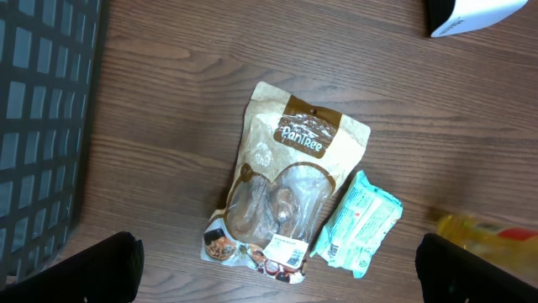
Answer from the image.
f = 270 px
Which side of centre would the teal packet at x=366, y=215 appear on in a copy of this photo wrongly mirrored left-to-right twice, right or left? Format: JSON
=> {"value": "right"}
If the image were mirrored left to right before planning, on which side, left or right, would the teal packet at x=366, y=215 appear? Format: JSON
=> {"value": "left"}
